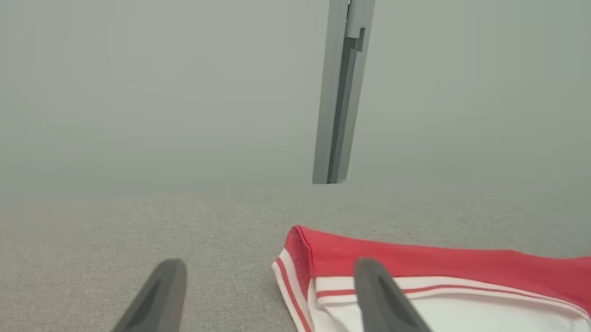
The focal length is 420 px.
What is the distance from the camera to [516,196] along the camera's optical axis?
1.502ft

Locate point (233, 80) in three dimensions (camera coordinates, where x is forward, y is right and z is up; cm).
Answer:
(68.1, -9.7, 12.9)

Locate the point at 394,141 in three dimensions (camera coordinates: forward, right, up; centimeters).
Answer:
(79.4, 17.7, 4.1)

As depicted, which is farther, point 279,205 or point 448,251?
point 279,205

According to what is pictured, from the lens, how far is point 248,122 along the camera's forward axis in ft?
2.331

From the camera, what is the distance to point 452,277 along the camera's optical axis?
25.4 cm

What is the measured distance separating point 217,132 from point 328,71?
0.203 meters

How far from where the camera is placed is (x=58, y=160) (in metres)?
0.653

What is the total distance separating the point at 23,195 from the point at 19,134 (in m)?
0.099

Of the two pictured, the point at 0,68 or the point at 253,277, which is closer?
the point at 253,277

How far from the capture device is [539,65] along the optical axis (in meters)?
0.804

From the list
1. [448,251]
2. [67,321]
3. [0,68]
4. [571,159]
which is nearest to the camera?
[67,321]

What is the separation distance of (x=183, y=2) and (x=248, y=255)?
44.8 cm

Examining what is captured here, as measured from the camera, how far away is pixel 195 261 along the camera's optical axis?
297 mm

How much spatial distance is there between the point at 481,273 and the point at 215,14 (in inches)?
20.84

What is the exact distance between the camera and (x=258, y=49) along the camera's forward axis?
2.218ft

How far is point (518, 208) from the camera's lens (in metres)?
0.425

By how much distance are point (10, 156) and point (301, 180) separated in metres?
0.467

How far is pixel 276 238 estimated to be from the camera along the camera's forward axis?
1.102 ft

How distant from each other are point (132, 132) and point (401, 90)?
44.9 cm

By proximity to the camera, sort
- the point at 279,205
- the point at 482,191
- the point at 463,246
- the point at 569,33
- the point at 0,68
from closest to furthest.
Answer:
the point at 463,246, the point at 279,205, the point at 482,191, the point at 0,68, the point at 569,33

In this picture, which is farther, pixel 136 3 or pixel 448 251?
pixel 136 3

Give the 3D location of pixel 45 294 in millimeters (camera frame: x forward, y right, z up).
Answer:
(253, -161, -81)
